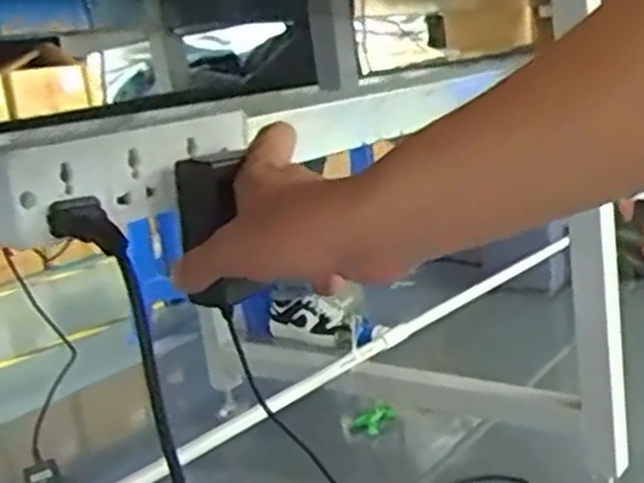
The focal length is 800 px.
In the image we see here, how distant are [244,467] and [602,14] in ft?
3.544

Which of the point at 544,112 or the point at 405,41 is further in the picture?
the point at 405,41

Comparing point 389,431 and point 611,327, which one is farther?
point 389,431

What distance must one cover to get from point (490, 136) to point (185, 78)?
149.7 cm

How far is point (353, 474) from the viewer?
1.320 m

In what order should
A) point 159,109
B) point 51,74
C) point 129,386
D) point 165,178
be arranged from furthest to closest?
point 51,74
point 129,386
point 159,109
point 165,178

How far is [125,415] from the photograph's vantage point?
2.396m

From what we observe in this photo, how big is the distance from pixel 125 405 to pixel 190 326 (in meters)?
0.640

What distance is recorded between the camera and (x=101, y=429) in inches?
91.79

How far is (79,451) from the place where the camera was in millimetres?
2263

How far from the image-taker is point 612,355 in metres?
0.992

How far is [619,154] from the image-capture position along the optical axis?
13.03 inches

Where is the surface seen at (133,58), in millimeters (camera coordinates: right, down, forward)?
(-399, -390, 1709)

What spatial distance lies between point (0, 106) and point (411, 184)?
2.568 metres

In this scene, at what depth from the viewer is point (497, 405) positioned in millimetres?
1050

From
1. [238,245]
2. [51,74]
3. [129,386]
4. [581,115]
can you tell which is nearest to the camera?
[581,115]

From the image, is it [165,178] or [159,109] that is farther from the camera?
[159,109]

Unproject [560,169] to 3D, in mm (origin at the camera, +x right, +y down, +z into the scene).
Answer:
(102, -31, 337)

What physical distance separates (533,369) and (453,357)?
0.634ft

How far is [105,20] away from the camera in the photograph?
102.7cm

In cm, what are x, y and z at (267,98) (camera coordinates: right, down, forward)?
(-9.0, -23.6, 131.8)

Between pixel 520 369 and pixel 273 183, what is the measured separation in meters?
1.470

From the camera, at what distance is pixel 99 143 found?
419 millimetres
